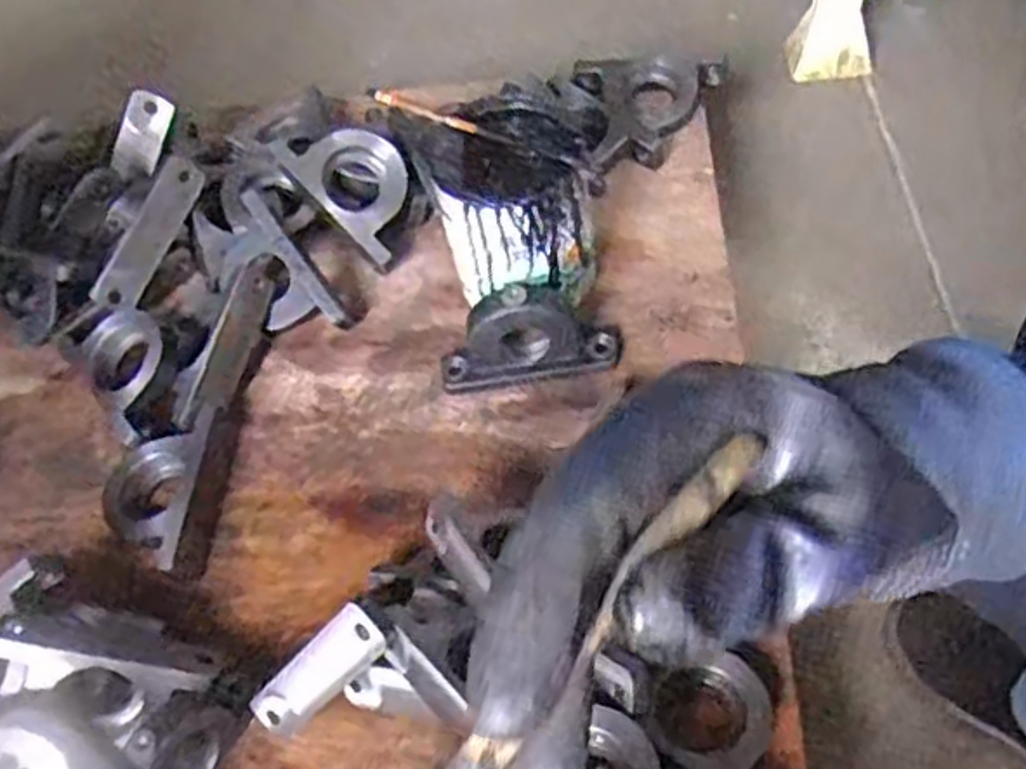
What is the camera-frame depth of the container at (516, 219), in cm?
86.2
